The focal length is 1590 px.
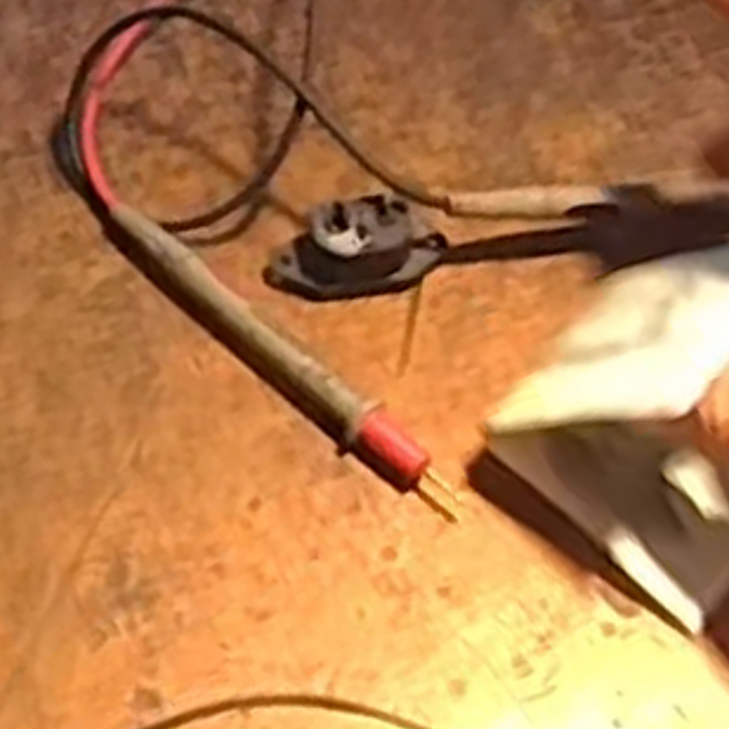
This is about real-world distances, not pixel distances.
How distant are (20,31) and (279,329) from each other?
131mm

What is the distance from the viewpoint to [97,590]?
37.8 centimetres

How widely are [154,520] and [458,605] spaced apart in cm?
7.6

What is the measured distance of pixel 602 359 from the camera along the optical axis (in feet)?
1.24

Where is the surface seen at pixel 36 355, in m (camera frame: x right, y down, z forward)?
(-0.085, -0.002, 0.410)

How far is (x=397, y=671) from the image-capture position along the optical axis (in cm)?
37.1

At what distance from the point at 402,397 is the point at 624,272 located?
0.07 meters

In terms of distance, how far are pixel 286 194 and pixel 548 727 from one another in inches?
6.46

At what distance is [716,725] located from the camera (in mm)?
370

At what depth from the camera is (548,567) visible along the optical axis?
0.39 metres

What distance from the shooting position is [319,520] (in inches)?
15.36

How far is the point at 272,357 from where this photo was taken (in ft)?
1.33

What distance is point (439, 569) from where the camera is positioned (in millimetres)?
386

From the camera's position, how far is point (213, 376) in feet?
1.35

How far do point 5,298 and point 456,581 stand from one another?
14.1 centimetres

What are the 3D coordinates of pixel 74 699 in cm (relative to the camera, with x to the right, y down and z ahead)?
(-6.7, 7.7, 36.3)

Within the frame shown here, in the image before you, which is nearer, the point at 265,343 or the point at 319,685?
the point at 319,685

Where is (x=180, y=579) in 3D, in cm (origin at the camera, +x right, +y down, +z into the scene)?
(-4.4, 5.2, 38.0)

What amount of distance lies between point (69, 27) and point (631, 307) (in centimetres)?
19.0
